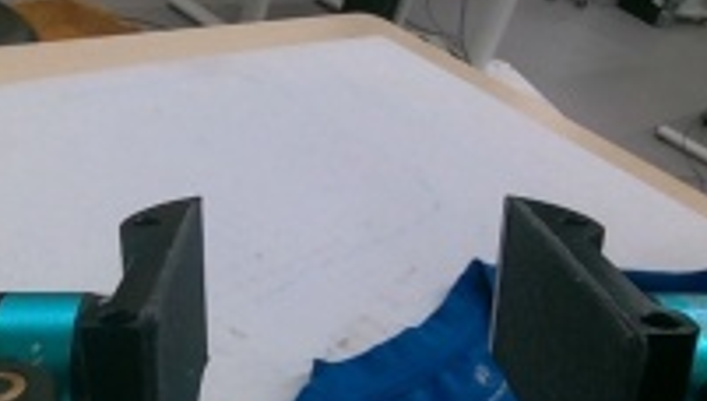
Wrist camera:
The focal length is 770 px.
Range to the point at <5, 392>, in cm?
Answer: 6.5 centimeters
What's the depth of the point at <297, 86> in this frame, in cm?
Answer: 53.7 centimeters
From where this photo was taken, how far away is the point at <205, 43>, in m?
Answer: 0.553 meters
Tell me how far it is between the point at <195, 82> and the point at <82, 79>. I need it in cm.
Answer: 7.3 centimeters
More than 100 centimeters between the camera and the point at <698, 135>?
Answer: Yes
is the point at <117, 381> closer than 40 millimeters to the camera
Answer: No
